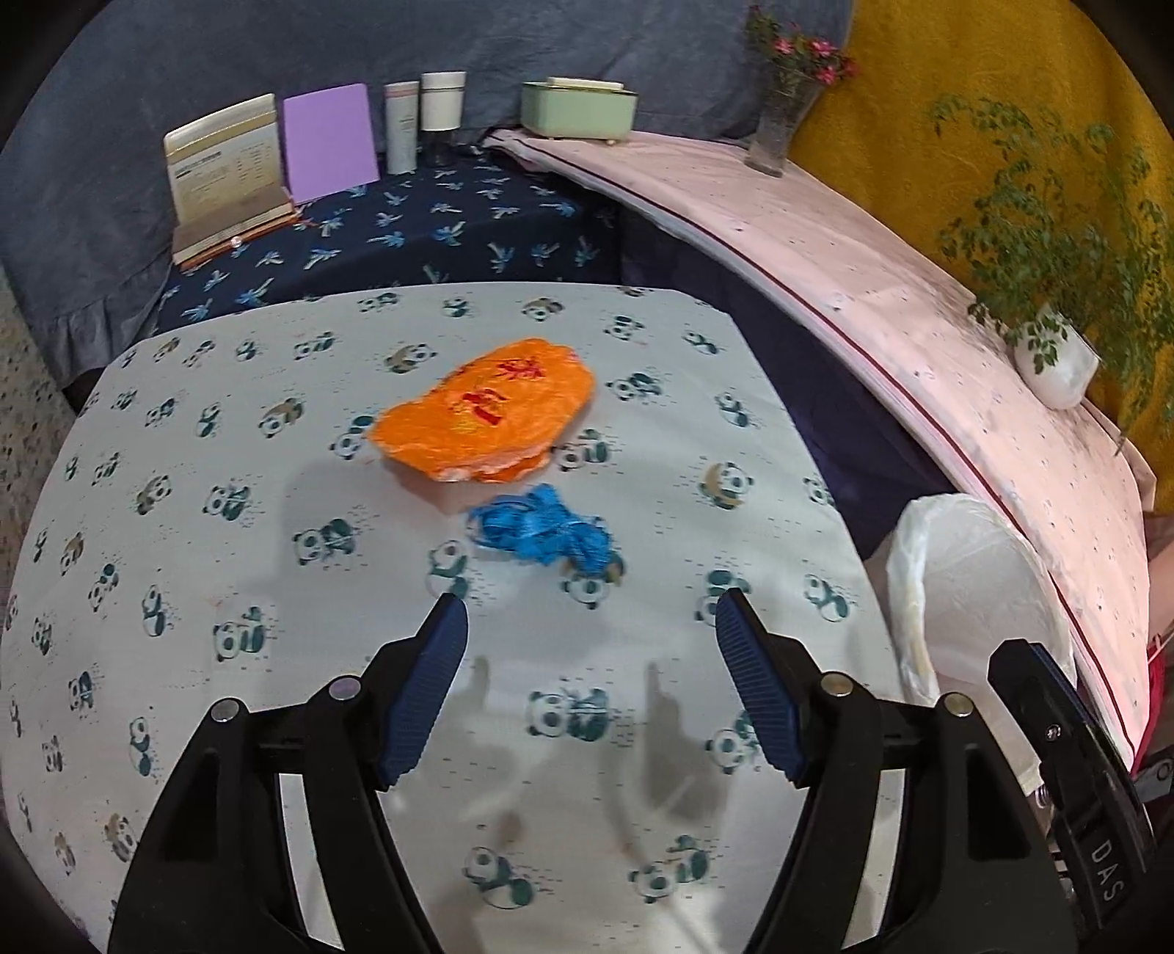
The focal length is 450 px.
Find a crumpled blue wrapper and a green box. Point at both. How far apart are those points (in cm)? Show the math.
Crumpled blue wrapper: at (544, 530), depth ≈ 20.5 cm
Green box: at (580, 111), depth ≈ 60.6 cm
Difference in the image plane ≈ 67.0 cm
Depth difference = 60.6 − 20.5 = 40.1 cm
Straight-line distance = √(difference in the image plane² + depth difference²) = √(67.0² + 40.1²) = 78.1 cm
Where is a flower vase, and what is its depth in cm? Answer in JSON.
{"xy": [782, 125], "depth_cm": 72.8}
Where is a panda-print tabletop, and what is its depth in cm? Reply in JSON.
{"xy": [221, 573], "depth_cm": 18.4}
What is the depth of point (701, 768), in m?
0.17
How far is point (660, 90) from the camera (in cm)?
74.8
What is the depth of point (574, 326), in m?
0.34
